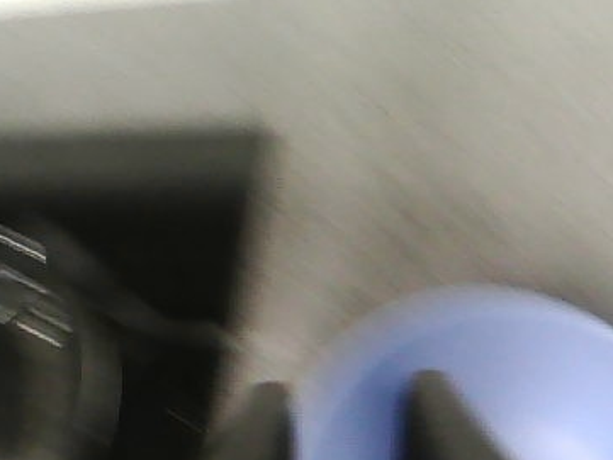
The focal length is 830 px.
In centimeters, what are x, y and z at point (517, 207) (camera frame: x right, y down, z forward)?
(10.3, -1.1, 40.1)

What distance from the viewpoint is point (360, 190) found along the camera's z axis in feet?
1.431

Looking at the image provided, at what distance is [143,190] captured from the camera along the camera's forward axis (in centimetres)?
47.9

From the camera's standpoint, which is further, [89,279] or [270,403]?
[89,279]

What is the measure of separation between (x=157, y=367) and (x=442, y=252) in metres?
0.151

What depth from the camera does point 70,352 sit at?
41.1cm

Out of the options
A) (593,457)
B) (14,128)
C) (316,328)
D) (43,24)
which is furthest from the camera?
(43,24)

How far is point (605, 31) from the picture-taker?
0.432 m

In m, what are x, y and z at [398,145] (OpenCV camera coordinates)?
(0.049, -0.046, 0.443)

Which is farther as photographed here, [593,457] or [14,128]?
[14,128]

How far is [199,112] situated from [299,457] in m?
0.259

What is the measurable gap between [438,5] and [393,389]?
0.251 meters

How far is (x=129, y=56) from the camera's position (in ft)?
1.786

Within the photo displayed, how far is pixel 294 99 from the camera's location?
481mm

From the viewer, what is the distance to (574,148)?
0.407 metres

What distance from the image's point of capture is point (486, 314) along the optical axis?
302 mm

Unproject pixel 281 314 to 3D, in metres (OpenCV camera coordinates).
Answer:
(-0.013, 0.042, 0.414)

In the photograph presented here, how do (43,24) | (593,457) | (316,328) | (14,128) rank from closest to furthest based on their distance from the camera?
(593,457)
(316,328)
(14,128)
(43,24)

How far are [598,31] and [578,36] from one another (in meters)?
0.011

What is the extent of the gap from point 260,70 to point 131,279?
0.486 ft

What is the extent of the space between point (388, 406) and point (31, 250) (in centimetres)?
19.2

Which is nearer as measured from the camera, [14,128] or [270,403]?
[270,403]

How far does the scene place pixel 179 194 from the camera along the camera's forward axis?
1.538 ft
